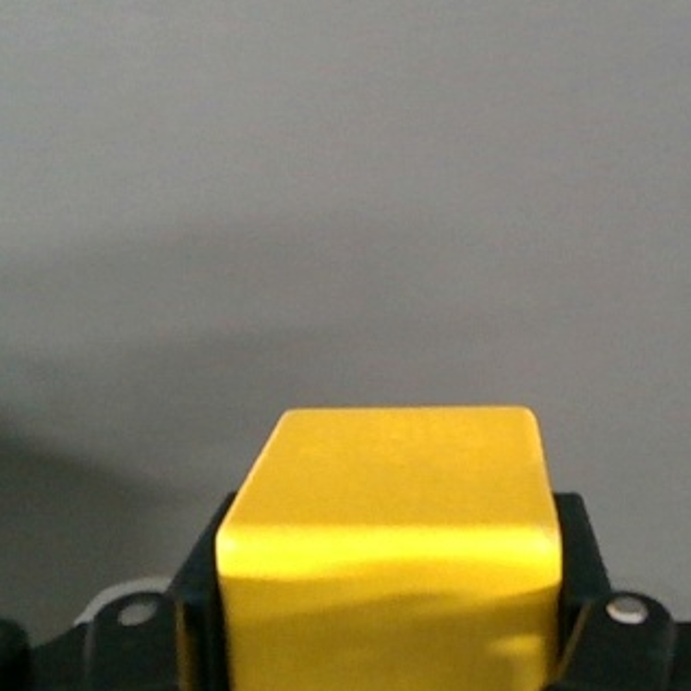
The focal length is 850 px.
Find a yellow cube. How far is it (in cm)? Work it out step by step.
Position in the image: (389, 541)
Endpoints: (221, 588), (556, 588)
Size in pixels = 556 − 221 = 335 px
True size ≈ 4.8 cm
Distance = focal length × true size ÷ size in pixels = 850 × 4.8 ÷ 335 = 12.2 cm
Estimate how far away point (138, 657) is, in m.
0.104
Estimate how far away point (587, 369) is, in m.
0.436
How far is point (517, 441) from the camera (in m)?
0.148
